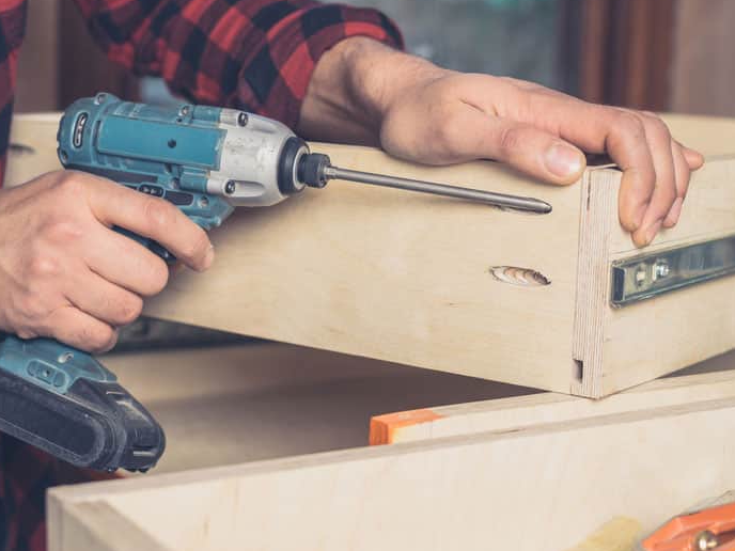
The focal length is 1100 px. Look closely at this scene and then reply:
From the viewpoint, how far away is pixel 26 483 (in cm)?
100

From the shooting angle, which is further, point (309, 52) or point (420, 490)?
point (309, 52)

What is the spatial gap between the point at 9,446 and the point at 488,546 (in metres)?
0.56

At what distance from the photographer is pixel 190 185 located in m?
0.78

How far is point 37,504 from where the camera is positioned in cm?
101

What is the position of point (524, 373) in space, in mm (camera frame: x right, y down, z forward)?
(103, 64, 719)

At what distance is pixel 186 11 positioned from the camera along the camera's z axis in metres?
1.09

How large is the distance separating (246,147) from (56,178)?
13 cm

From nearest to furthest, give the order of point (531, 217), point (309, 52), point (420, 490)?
point (420, 490)
point (531, 217)
point (309, 52)

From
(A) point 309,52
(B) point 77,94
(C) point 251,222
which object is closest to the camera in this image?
(C) point 251,222

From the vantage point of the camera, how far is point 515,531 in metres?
0.62

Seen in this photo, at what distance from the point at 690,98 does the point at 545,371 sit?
1653 millimetres

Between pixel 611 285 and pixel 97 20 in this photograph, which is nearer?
pixel 611 285

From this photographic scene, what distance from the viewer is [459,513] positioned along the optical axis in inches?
23.4

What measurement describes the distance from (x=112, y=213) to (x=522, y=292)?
0.29m

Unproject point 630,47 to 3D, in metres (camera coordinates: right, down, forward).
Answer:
(0.51, -0.44, 2.12)

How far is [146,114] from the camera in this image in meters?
0.79

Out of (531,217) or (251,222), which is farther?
(251,222)

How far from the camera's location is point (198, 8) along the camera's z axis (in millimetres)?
1089

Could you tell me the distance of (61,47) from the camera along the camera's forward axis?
1670 millimetres

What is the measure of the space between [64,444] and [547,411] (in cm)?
33

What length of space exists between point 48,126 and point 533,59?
1.35 metres

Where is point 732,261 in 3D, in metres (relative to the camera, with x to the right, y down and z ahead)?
(0.27, -0.01, 0.80)
